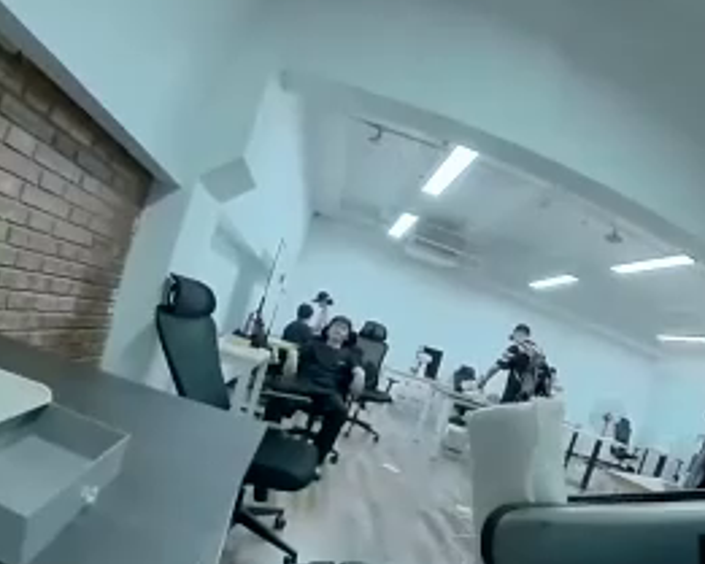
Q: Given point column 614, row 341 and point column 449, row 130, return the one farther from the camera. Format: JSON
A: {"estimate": "point column 614, row 341"}
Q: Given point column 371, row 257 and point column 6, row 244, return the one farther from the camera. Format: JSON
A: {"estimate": "point column 371, row 257"}
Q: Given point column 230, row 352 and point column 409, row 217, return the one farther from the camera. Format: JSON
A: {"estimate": "point column 409, row 217"}
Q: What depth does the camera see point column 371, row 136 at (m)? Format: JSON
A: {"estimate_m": 4.22}
